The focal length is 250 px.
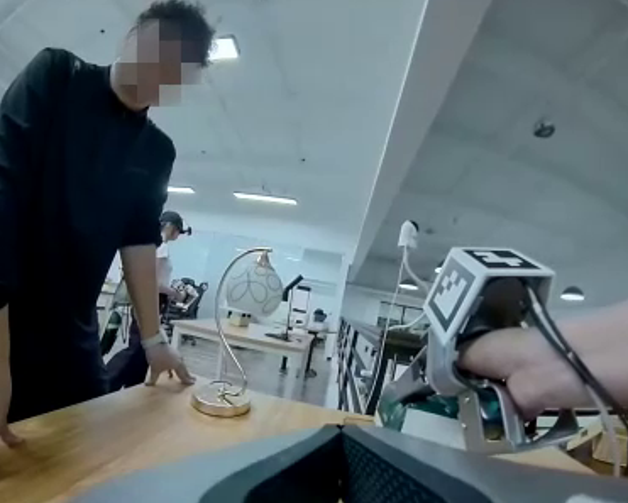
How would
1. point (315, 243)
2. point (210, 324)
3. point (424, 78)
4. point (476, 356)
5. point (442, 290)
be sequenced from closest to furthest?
point (476, 356), point (442, 290), point (424, 78), point (210, 324), point (315, 243)

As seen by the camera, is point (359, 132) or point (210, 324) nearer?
point (210, 324)

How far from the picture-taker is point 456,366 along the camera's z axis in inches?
6.32

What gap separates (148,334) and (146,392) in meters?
0.15

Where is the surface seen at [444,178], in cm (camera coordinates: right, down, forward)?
(204.2, -123.3, 380.9)

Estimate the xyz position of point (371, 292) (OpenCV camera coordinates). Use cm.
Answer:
(136.4, 95.0, 591.1)

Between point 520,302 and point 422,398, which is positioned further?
point 422,398

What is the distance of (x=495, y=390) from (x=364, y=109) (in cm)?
370.3

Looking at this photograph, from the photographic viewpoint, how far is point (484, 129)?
270.7cm

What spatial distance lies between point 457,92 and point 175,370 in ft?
10.97

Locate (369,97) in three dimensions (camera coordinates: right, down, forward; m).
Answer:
(0.644, -1.942, 3.008)

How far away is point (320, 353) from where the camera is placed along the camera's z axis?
4.61 meters

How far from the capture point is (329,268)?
5.39m

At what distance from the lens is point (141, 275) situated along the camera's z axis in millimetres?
618

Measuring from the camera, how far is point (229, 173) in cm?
538.3

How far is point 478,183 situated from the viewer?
11.907ft

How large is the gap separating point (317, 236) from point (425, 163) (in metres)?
2.58

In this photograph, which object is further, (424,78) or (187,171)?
(187,171)

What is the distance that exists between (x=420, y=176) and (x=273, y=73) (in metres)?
2.60

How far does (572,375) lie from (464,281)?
97 mm

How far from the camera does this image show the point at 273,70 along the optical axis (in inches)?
113.08

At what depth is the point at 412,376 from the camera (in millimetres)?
219

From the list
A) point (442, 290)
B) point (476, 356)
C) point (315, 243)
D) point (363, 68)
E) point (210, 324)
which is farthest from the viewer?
point (315, 243)
